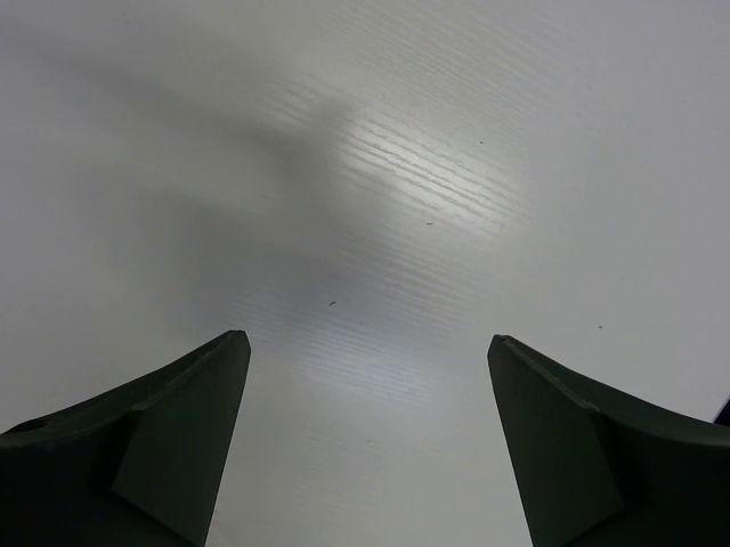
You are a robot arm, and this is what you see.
Distance of the spot at pixel x=615, y=225 from the lens?
0.249 m
Distance of the spot at pixel x=267, y=499 from the lens?
0.275 m
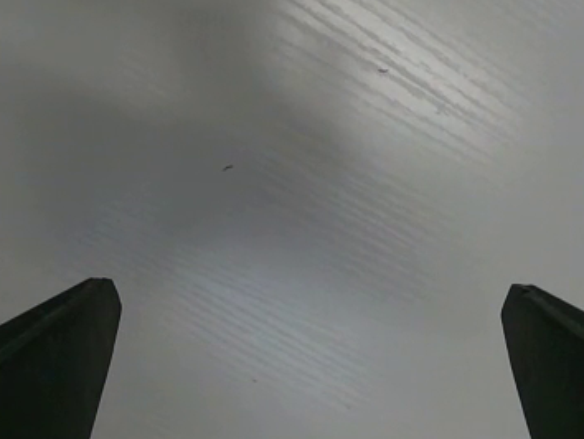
Distance of the spot at pixel x=99, y=55 from the lens?
0.226 m
Distance of the spot at pixel x=345, y=349 from the lens?
0.270 m
